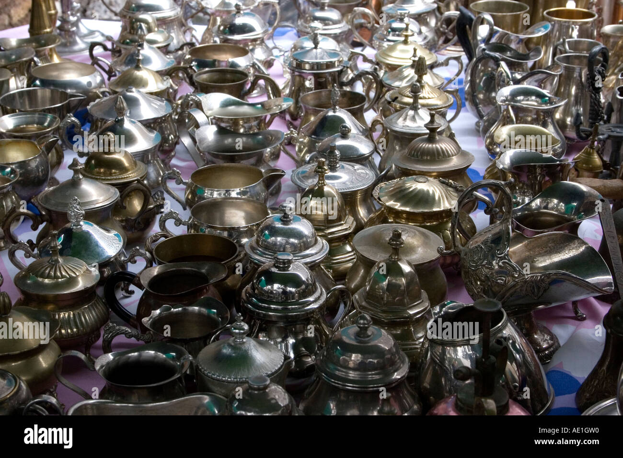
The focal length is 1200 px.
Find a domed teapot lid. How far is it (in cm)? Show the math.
Location: (418, 196)
Edges: (373, 191), (458, 199)
Size in the image = sqrt((458 - 373)^2 + (199 - 191)^2) = 85 px
Real size: about 9.3 cm
Depth = focal length * real size / size in the image = 1200 * 9.3 / 85 = 131.3 cm
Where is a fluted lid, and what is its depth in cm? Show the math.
Location: (393, 287)
Edges: (392, 319), (396, 229)
Size in the image = sqrt((396 - 392)^2 + (319 - 229)^2) = 90 px
Real size: about 8.4 cm
Depth = focal length * real size / size in the image = 1200 * 8.4 / 90 = 112.0 cm
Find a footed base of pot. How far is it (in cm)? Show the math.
Location: (538, 337)
Edges: (520, 314), (552, 356)
Size in the image = sqrt((552 - 520)^2 + (356 - 314)^2) = 53 px
Real size: about 5.3 cm
Depth = focal length * real size / size in the image = 1200 * 5.3 / 53 = 120.0 cm
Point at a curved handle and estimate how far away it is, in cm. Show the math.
Location: (488, 211)
Edges: (438, 251), (504, 182)
Size in the image = sqrt((504 - 438)^2 + (251 - 182)^2) = 95 px
Real size: about 9.8 cm
Depth = focal length * real size / size in the image = 1200 * 9.8 / 95 = 123.8 cm
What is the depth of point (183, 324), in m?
1.15
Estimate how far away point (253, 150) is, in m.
1.50
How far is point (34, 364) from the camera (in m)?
1.11
